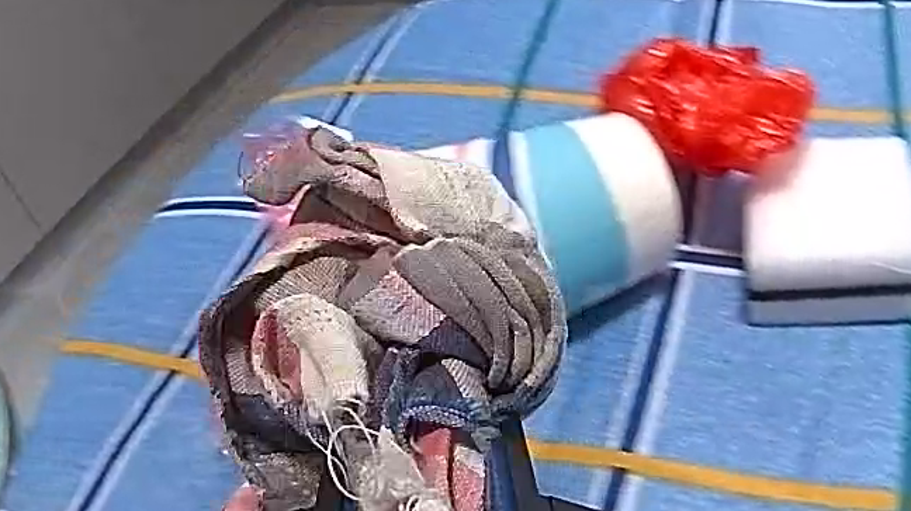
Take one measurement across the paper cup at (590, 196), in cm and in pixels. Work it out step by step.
Actual size ~ 5.5 cm
Edges: (544, 124), (644, 280)
Apparent size = sqrt((644 - 544)**2 + (280 - 124)**2) = 185 px
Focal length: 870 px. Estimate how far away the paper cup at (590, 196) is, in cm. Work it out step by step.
Distance = focal length * actual size / apparent size = 870 * 5.5 / 185 = 25.9 cm
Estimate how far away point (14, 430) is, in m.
0.322
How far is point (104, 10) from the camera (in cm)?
147.9
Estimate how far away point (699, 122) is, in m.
0.244
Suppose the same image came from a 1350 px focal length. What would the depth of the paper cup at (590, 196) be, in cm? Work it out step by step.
Distance = focal length * actual size / apparent size = 1350 * 5.5 / 185 = 40.1 cm
